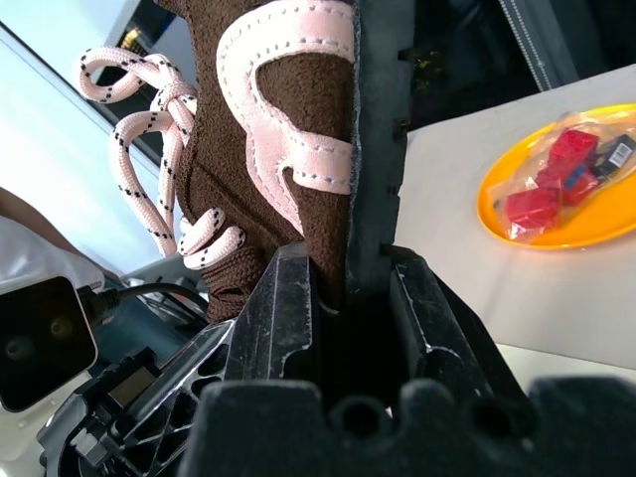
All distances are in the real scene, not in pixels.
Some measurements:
What is the direct line distance between point <373, 248> and point <419, 283>?
1.2 centimetres

What is the direct line distance between point <404, 263> and point <546, 251>?
A. 65.9 centimetres B. 39.5 centimetres
B

What is the direct line distance between point <89, 397> and point <596, 265>?
A. 41.6 centimetres B. 18.3 centimetres C. 62.5 centimetres D. 27.6 centimetres
A

Depth-wise, which is further back, point <373, 248> or point <596, 265>?
A. point <596, 265> B. point <373, 248>
A

At what distance from the camera does point <404, 263> appear?
A. 8.1 centimetres B. 17.5 centimetres C. 11.9 centimetres
A

Give the depth of point <279, 210> relative to the camera.
A. 16.0 centimetres B. 3.9 centimetres C. 9.9 centimetres D. 6.2 centimetres
C

